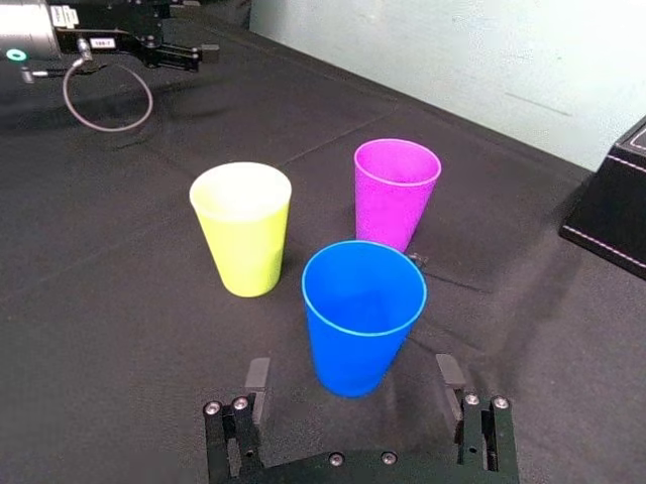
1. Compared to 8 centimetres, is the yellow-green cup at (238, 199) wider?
no
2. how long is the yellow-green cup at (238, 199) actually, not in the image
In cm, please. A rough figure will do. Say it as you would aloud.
nine centimetres
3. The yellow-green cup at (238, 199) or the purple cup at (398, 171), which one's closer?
the yellow-green cup
